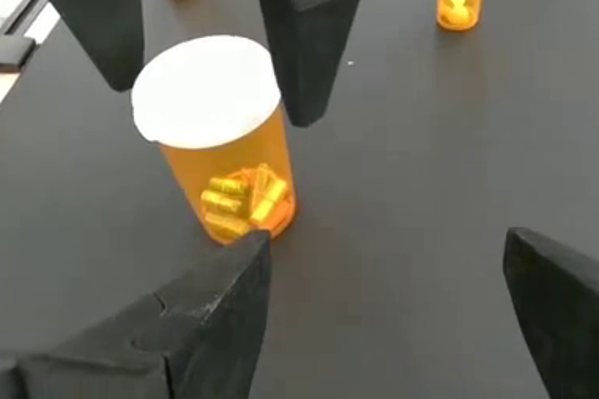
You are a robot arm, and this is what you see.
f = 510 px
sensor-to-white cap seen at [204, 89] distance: 0.156 m.
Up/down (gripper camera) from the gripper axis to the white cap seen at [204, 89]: Up.
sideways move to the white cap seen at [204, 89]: 0.051 m left.
